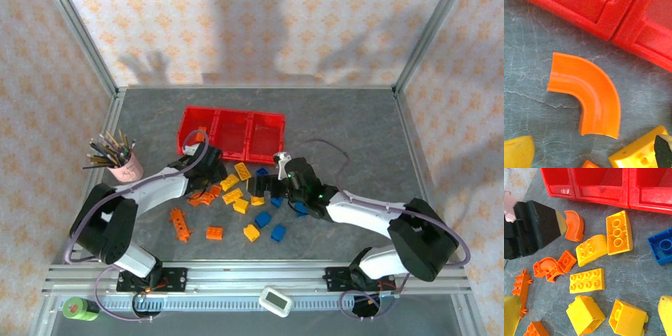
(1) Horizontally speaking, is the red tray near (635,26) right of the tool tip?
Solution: Yes
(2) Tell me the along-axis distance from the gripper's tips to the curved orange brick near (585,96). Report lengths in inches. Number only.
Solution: 1.7
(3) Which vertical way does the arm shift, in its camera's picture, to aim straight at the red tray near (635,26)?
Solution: up
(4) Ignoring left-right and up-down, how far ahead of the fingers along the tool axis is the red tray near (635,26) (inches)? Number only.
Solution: 1.9
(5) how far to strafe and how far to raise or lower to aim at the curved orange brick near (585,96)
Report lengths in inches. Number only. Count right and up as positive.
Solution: (-0.2, 0.3)
